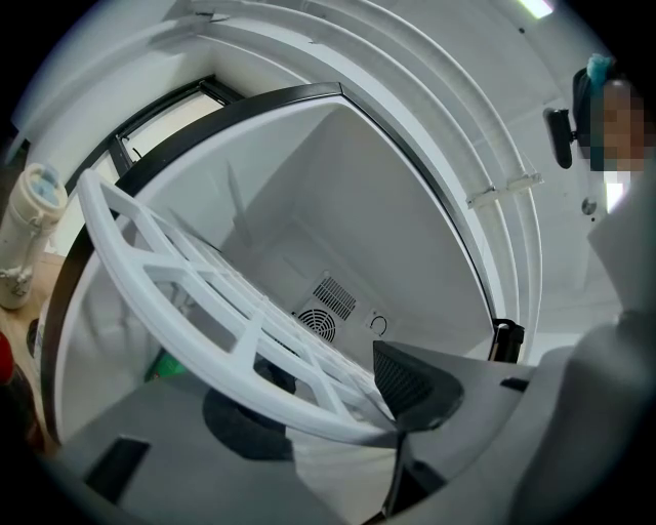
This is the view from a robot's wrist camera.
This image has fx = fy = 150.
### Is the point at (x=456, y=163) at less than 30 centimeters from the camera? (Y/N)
N

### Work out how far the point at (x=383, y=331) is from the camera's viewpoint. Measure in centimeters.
~32.1 centimeters

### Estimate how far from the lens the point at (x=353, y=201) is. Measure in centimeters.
~16.5 centimeters

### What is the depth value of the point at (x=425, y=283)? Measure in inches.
~7.5 inches

